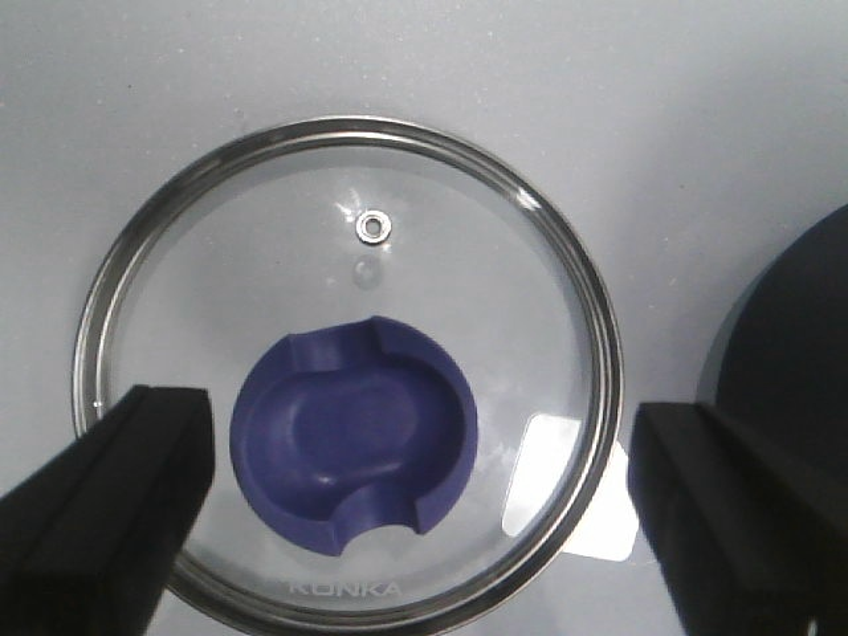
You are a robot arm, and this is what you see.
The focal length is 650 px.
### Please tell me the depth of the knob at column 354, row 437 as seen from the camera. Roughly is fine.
7 inches

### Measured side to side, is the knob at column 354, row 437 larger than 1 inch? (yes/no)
yes

